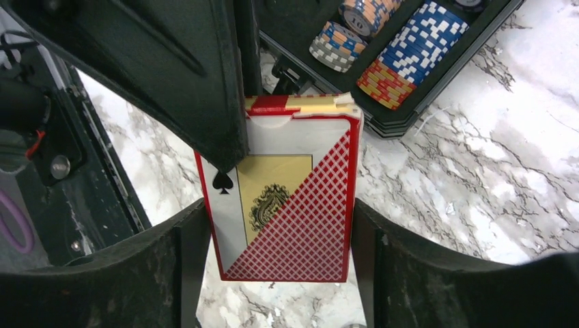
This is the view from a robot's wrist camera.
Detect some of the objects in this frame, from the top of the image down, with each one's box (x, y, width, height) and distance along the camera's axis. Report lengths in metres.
- gray poker chip: [313, 36, 43, 26], 0.238 m
- gray poker chip: [311, 40, 42, 28], 0.235 m
- gray poker chip: [309, 46, 41, 26], 0.236 m

